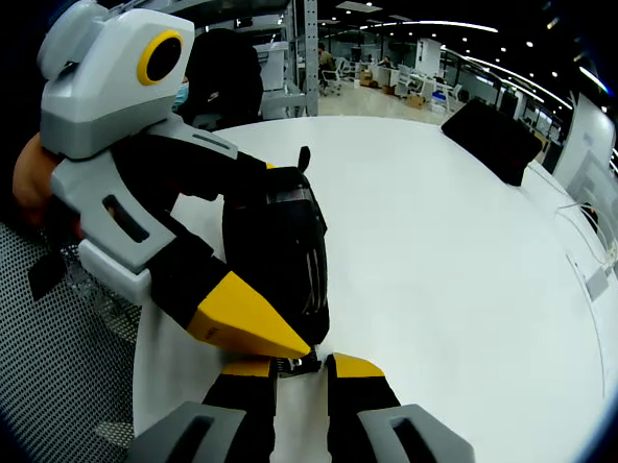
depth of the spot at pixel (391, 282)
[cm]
15.7 cm
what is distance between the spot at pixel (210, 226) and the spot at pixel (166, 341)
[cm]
11.5 cm
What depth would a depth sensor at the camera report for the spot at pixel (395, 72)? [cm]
286.8 cm
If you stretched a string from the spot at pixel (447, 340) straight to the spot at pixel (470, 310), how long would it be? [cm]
3.8 cm
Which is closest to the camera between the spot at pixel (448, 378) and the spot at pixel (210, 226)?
The spot at pixel (448, 378)
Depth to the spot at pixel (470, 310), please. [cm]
13.6 cm
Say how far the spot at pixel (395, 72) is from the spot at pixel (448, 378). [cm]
421.2 cm
